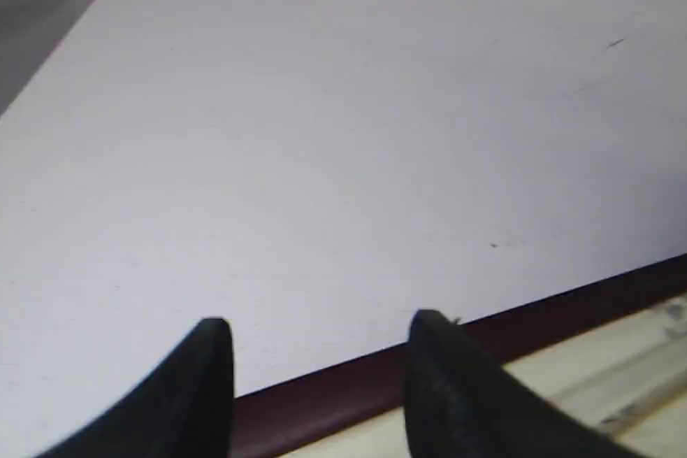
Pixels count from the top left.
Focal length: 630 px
gripper has to go left to reach the guard @ (x=352, y=394)? (Y/N) N
What's the remaining forward stroke to the guard @ (x=352, y=394) (millimeters)? Number only. 114
Seen from my wrist camera, is the guard @ (x=352, y=394) above or below my line, and how far (millimeters)? down by 91
